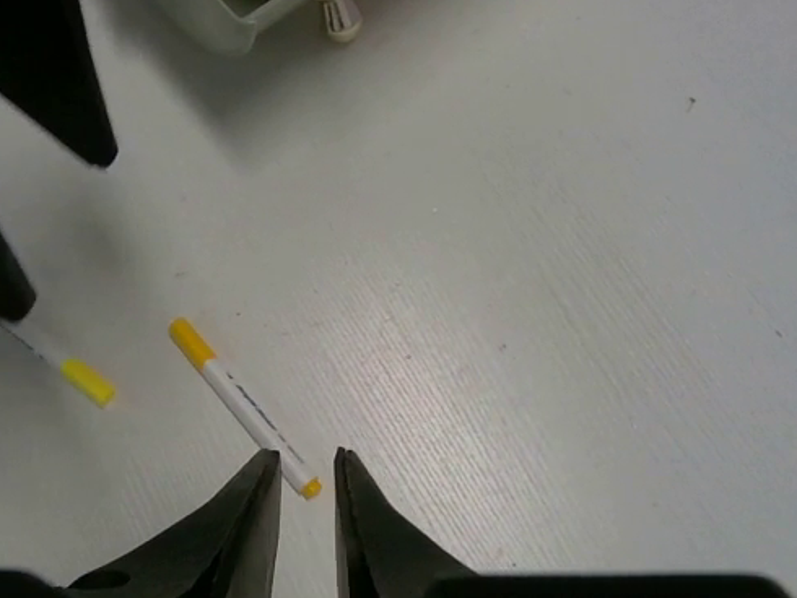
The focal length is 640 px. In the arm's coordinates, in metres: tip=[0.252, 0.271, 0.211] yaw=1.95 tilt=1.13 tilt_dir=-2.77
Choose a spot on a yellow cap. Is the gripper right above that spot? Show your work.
Yellow cap: at (191, 343)
Spot straight below the gripper: (321, 513)
Offset right in the image ≈ -0.072 m
Offset up in the image ≈ 0.091 m
Image right, in the arm's axes = (cos(yaw), sin(yaw)) = (cos(1.95), sin(1.95)) = (-0.370, 0.929)
Image up, in the arm's axes = (-sin(yaw), cos(yaw)) = (-0.929, -0.370)
Move = offset right · image right + offset up · image up = -0.072 · (-0.370, 0.929) + 0.091 · (-0.929, -0.370) = (-0.058, -0.101) m
Target = tip + move = (0.252, 0.271) + (-0.058, -0.101) = (0.194, 0.170) m
Distance to move = √((-0.058)² + (-0.101)²) = 0.116 m
Lined up (within 0.02 m)? 0.116 ≥ 0.02, so no
